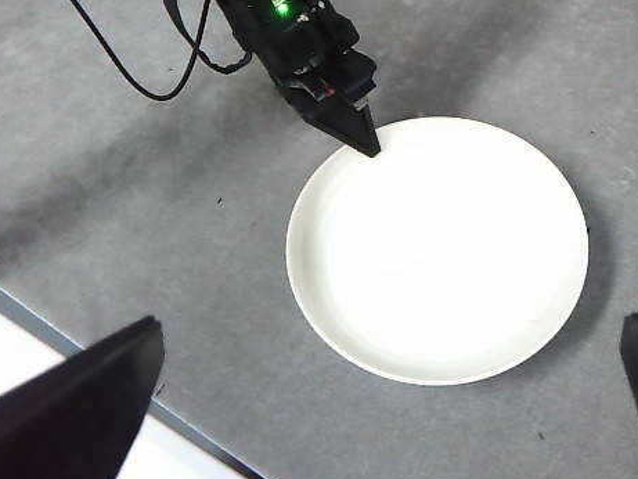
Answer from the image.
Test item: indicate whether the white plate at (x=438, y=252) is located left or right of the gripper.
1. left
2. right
2
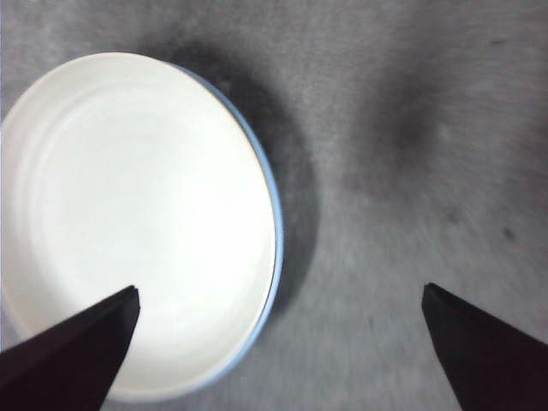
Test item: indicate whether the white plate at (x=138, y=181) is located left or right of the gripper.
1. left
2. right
1
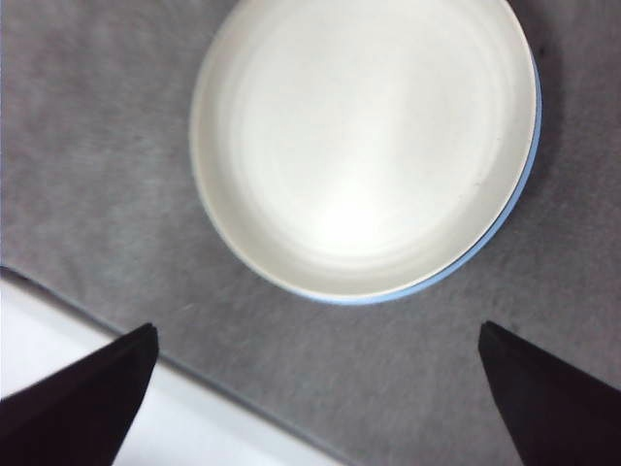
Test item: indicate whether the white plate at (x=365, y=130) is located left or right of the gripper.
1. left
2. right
2
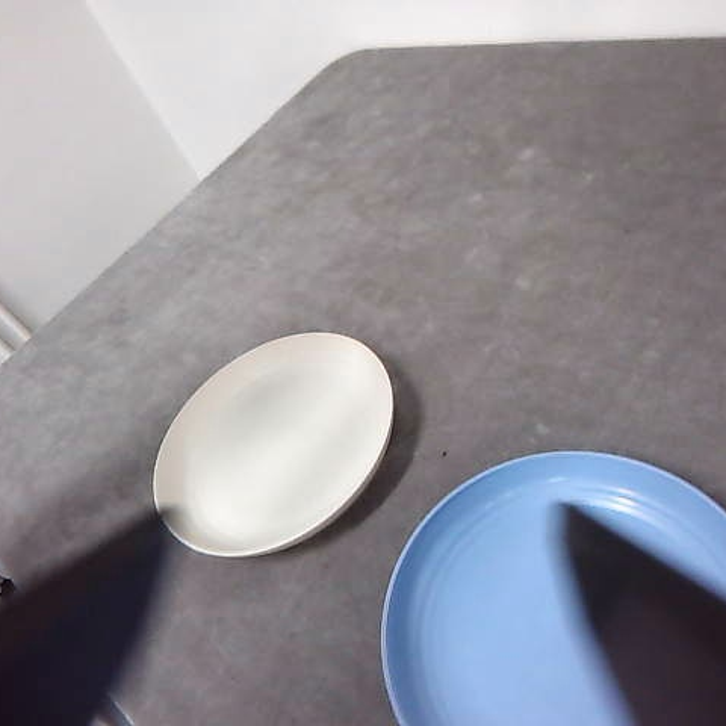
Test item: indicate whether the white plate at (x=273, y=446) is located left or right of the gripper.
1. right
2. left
2
